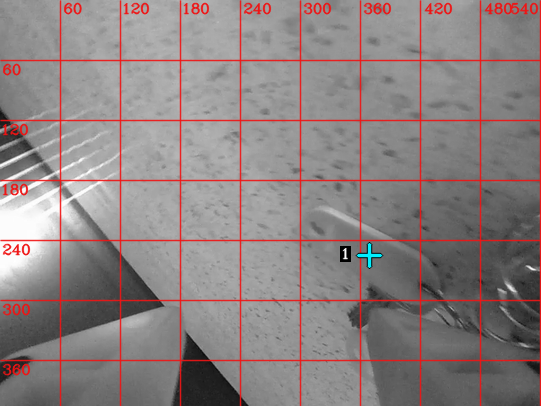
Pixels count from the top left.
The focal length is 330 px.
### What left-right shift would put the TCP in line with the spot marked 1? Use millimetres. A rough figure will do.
It's 31 millimeters right.

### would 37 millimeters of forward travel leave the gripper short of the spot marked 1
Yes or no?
No

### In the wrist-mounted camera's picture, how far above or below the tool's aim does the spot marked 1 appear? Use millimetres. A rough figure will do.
You need 9 millimeters up.

